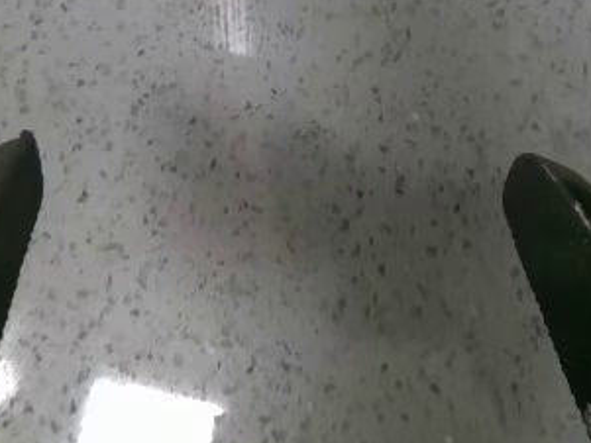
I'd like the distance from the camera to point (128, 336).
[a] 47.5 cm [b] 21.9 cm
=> b
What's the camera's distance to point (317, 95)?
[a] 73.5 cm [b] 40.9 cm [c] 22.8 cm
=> c
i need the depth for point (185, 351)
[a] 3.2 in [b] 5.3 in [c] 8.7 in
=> c
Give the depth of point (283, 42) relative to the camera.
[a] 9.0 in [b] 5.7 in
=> a
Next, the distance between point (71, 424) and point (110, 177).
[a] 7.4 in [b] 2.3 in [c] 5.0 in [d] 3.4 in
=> d
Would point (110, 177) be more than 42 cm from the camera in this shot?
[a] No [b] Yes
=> a
